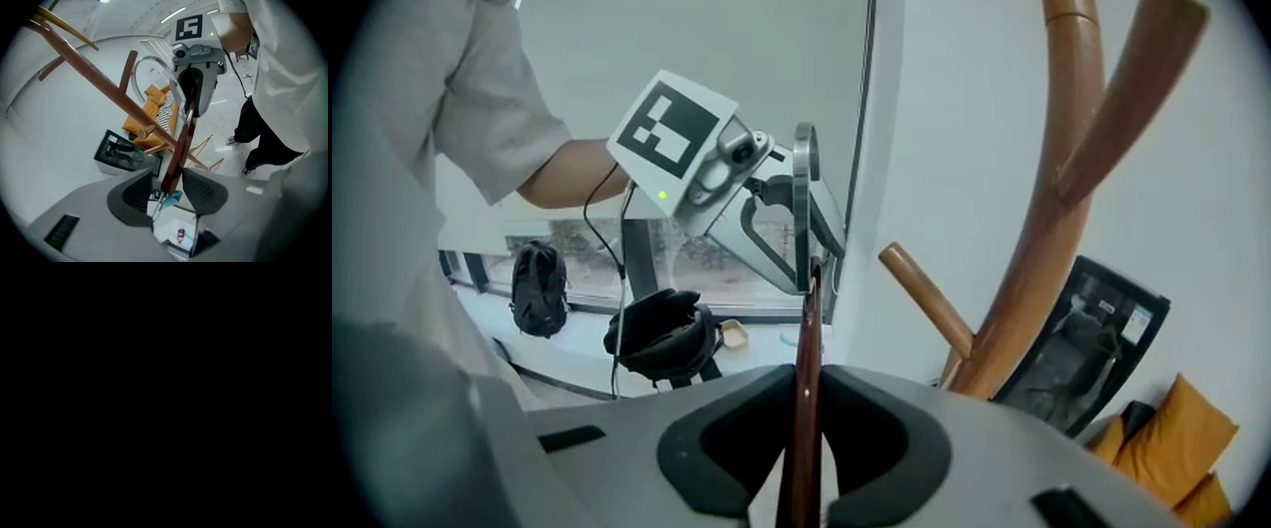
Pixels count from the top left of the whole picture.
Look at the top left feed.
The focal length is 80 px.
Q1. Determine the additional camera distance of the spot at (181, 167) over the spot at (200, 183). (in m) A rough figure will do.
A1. 0.03 meters

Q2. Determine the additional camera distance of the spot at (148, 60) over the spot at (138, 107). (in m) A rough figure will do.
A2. 1.88 meters

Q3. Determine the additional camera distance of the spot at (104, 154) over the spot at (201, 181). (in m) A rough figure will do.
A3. 0.68 meters

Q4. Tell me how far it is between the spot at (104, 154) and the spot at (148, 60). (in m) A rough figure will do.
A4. 2.96 meters

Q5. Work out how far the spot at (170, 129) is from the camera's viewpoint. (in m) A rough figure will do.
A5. 1.23 meters

